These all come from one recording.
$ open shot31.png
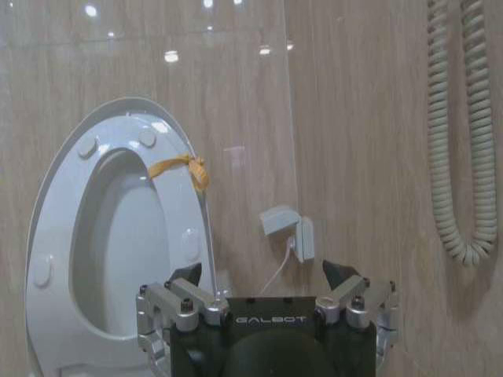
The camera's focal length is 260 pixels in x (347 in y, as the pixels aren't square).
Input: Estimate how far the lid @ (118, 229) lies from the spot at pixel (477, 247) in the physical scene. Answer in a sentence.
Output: Measured in 3D, the distance from the spot at pixel (477, 247) to the lid @ (118, 229) is 65 centimeters.
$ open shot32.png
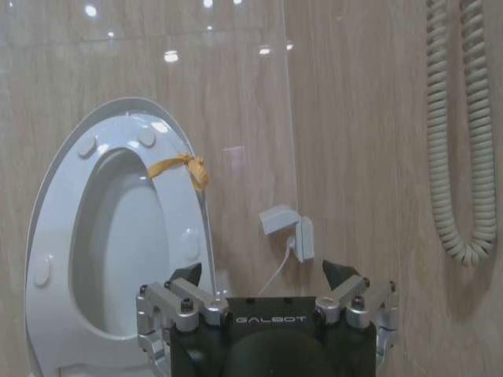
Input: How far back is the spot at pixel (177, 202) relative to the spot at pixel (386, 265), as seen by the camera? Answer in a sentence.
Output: The camera's distance to the spot at pixel (177, 202) is greater than its distance to the spot at pixel (386, 265) by 8 centimeters.
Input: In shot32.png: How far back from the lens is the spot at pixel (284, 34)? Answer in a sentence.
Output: In camera coordinates, the spot at pixel (284, 34) has a depth of 90 centimeters.
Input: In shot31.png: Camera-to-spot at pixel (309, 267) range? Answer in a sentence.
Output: The spot at pixel (309, 267) has a depth from the camera of 84 centimeters.
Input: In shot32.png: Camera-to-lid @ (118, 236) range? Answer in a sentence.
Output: From the lens, the lid @ (118, 236) is about 59 centimeters away.
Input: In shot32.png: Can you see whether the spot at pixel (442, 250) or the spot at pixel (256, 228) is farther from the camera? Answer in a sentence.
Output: Between the spot at pixel (442, 250) and the spot at pixel (256, 228), the greater distance from the camera belongs to the spot at pixel (256, 228).
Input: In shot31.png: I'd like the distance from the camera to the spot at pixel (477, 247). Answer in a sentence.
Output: The distance between the lens and the spot at pixel (477, 247) is 28 centimeters.
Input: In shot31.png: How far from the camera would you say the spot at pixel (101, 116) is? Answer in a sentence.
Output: The camera is separated from the spot at pixel (101, 116) by 61 centimeters.
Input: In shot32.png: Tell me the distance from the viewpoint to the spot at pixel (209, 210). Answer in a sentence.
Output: The camera is separated from the spot at pixel (209, 210) by 85 centimeters.
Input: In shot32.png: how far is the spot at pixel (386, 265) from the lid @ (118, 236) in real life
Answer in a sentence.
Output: The segment joining the lid @ (118, 236) and the spot at pixel (386, 265) has a length of 57 centimeters.
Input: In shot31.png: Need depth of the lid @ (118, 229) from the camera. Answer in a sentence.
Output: Measured from the camera, the lid @ (118, 229) is 59 centimeters away.
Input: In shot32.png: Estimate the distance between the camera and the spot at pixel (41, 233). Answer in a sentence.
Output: In camera coordinates, the spot at pixel (41, 233) has a depth of 50 centimeters.
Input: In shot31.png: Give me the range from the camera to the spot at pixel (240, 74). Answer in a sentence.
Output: Measured from the camera, the spot at pixel (240, 74) is 88 centimeters away.
